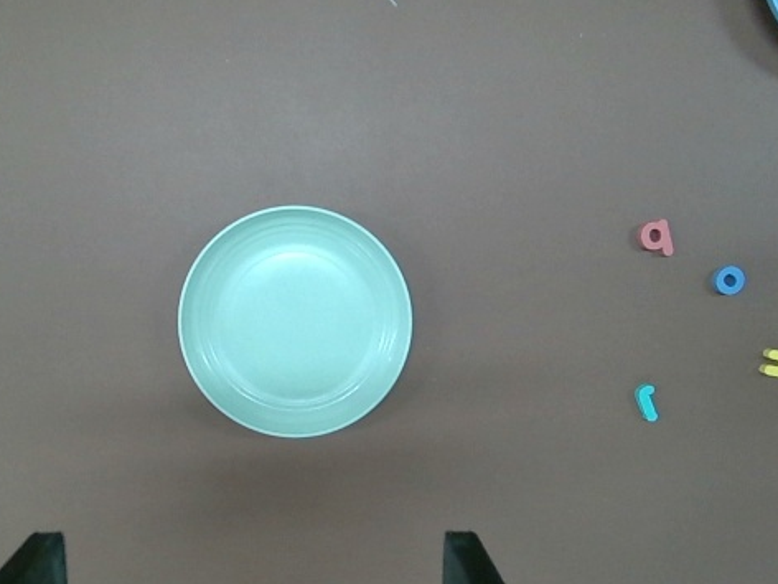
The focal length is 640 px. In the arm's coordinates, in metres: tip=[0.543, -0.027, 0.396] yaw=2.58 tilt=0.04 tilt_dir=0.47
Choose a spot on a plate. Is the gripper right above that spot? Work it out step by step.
Plate: at (294, 309)
Spot straight below the gripper: (294, 319)
Gap right in the picture ≈ 0.000 m
Gap up in the picture ≈ 0.009 m
Picture right, in the arm's axes = (cos(yaw), sin(yaw)) = (cos(2.58), sin(2.58)) = (-0.846, 0.533)
Picture up, in the arm's axes = (-sin(yaw), cos(yaw)) = (-0.533, -0.846)
Move = gap right * picture right + gap up * picture up = 0.000 * (-0.846, 0.533) + 0.009 * (-0.533, -0.846) = (-0.005, -0.008) m
New position = tip + move = (0.543, -0.027) + (-0.005, -0.008) = (0.538, -0.035) m
Distance to move = sqrt((-0.005)^2 + (-0.008)^2) = 0.009 m
Lined up (within 0.02 m)? 0.009 < 0.02, so yes
